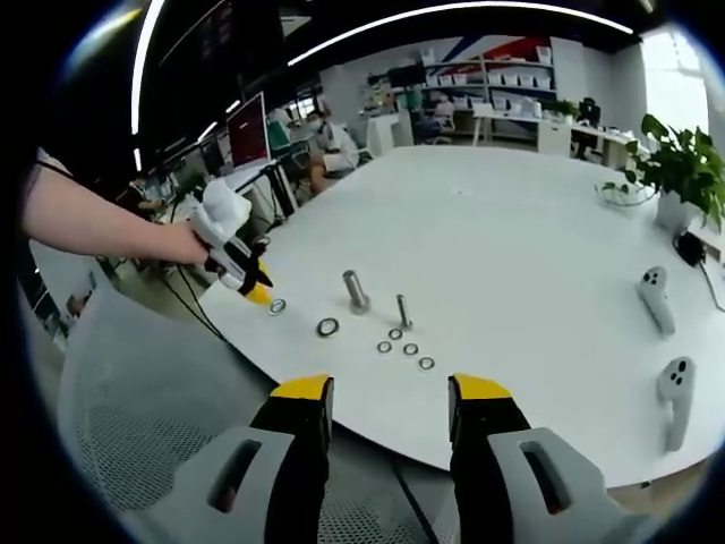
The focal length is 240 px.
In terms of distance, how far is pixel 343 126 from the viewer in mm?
2446

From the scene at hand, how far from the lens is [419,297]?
0.352m

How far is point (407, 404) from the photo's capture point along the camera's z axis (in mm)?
236

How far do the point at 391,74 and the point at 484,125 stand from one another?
6.521 feet

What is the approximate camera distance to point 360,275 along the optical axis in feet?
1.377

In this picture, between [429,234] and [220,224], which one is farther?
[429,234]

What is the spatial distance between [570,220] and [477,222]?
0.780ft

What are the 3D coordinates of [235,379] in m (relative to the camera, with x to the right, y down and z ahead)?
(-0.228, 0.167, 0.300)

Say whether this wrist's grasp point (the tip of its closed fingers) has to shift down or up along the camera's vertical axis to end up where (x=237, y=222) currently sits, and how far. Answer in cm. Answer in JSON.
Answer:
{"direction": "up", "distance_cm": 12.1}

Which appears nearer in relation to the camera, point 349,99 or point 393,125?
point 393,125

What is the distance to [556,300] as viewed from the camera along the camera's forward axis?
0.925ft

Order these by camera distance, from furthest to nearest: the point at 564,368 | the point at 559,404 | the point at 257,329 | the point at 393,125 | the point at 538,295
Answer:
the point at 393,125, the point at 257,329, the point at 538,295, the point at 564,368, the point at 559,404

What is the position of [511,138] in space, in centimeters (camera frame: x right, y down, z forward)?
(256.6, -262.6, 364.3)

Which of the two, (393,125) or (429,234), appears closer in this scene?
(429,234)

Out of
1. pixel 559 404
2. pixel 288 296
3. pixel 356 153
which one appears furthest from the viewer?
pixel 356 153

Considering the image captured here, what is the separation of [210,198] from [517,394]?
426 millimetres

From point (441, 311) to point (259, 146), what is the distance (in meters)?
0.736

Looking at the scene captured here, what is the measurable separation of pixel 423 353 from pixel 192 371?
1.373ft

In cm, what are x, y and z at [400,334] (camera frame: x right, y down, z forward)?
(2.7, 8.2, 31.0)

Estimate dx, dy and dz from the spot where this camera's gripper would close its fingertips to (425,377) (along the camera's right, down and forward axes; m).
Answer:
(0.041, 0.066, 0.128)

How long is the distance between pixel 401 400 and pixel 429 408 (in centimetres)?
3.3

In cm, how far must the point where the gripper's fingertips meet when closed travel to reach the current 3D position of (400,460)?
14.9

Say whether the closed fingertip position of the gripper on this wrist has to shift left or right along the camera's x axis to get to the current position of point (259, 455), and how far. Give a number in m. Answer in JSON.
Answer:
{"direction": "left", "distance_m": 0.045}

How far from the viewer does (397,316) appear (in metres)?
0.334

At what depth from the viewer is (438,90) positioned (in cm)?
391.3

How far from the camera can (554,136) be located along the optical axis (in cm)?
182.1

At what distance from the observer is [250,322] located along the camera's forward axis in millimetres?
388
